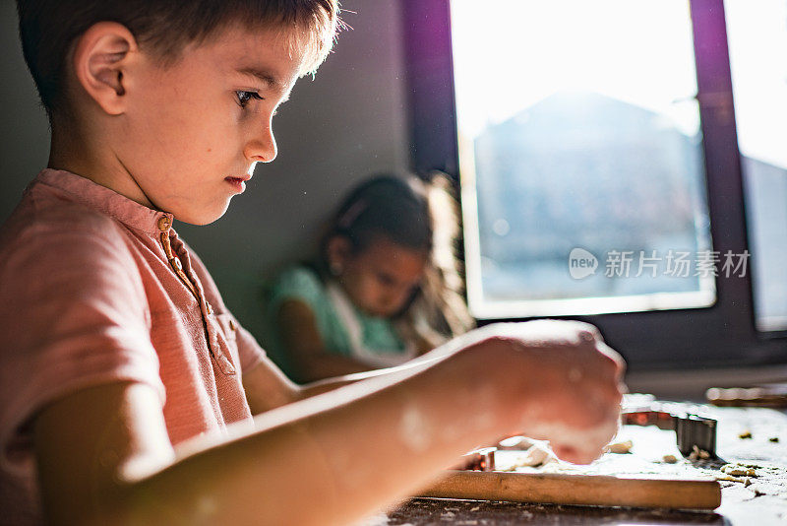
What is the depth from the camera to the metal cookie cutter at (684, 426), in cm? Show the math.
Opposite edges: (622, 421), (717, 432)
Real size parallel to the image plane ≈ 9.4 cm
Size in pixels = √((717 − 622)² + (432 − 421)²) = 96 px
Focal length ≈ 650 px
Distance = focal length × real size ÷ size in pixels = 650 × 9.4 ÷ 96 = 63.6 cm
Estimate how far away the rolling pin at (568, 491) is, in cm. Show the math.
Opposite edges: (434, 483), (720, 497)
Real size parallel to the image plane ≈ 20.3 cm
Size in pixels = √((720 − 434)² + (497 − 483)²) = 286 px
Distance = focal length × real size ÷ size in pixels = 650 × 20.3 ÷ 286 = 46.1 cm
